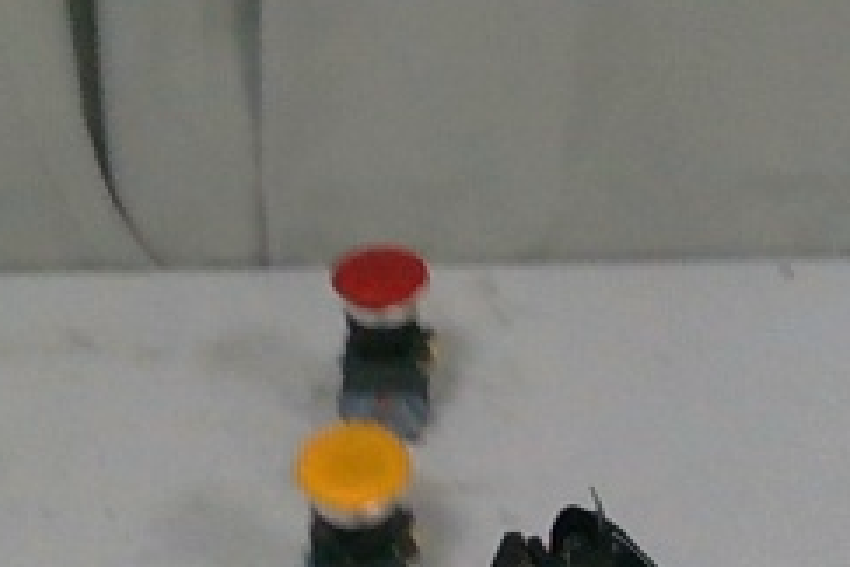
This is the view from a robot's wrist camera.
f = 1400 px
Side to side, the width of the cap at (x=355, y=467) is about 4 cm.
The range from the camera to the cap at (x=355, y=467) is 46 cm.
Between the cap at (x=355, y=467) and the red-capped button at (x=379, y=274), the distance is 12 cm.
